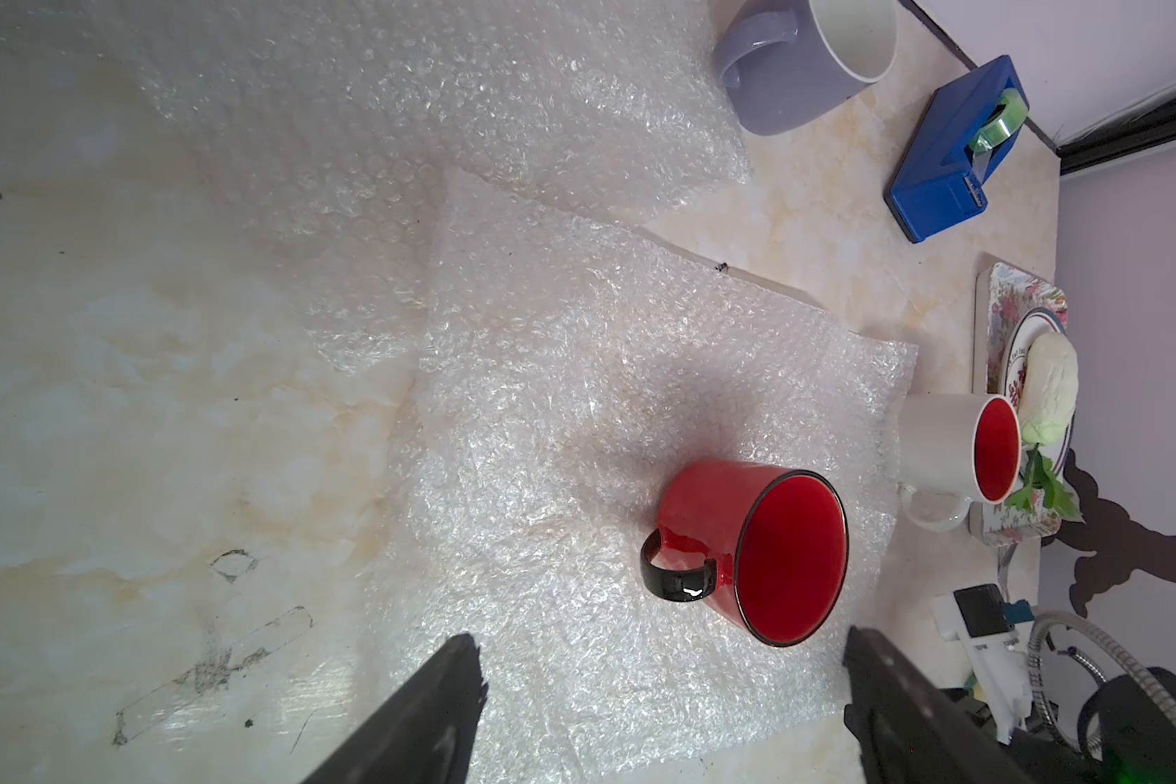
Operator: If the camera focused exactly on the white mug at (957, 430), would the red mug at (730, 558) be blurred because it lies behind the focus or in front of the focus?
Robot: In front of the focus
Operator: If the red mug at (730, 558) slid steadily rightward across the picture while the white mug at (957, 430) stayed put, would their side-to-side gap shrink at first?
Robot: Yes
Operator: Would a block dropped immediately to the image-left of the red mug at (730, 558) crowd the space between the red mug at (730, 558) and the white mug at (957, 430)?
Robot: No
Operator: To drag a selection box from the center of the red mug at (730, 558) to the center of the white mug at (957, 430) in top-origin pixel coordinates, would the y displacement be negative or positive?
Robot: Negative
